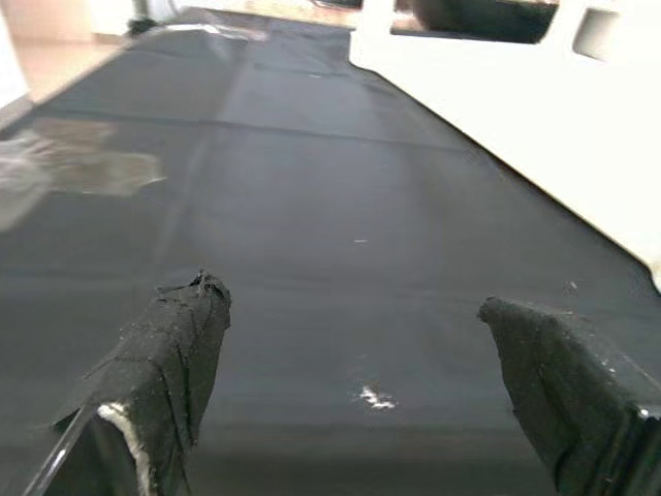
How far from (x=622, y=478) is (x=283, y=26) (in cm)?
83.4

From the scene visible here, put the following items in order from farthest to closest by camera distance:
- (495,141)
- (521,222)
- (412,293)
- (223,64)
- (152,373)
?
(223,64), (495,141), (521,222), (412,293), (152,373)

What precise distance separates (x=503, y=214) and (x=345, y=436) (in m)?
0.228

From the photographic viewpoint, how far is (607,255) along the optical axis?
0.302 m

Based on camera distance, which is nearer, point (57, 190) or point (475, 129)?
point (57, 190)

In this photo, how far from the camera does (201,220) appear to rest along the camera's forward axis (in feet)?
0.895

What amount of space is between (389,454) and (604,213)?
0.253 meters

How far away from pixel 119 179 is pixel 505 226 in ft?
0.937

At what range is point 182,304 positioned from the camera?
0.081 m

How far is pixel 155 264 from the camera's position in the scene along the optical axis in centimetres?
23.6

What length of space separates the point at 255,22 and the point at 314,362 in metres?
0.735

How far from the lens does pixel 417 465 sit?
16.8 centimetres

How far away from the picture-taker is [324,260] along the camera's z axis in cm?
25.7

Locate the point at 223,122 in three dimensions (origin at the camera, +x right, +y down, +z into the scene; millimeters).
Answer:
(-105, -119, 397)

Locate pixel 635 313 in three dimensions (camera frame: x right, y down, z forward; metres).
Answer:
(0.186, 0.040, 0.254)

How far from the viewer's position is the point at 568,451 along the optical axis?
0.235 feet

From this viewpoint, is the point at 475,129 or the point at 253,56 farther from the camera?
the point at 253,56

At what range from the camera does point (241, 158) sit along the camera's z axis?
0.347 meters

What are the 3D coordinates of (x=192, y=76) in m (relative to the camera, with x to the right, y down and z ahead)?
(-0.164, -0.199, 0.484)

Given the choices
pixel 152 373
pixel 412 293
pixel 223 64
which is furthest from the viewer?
pixel 223 64

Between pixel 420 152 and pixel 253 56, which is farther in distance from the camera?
pixel 253 56

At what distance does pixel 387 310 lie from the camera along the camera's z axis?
0.230 meters

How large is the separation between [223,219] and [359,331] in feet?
0.402
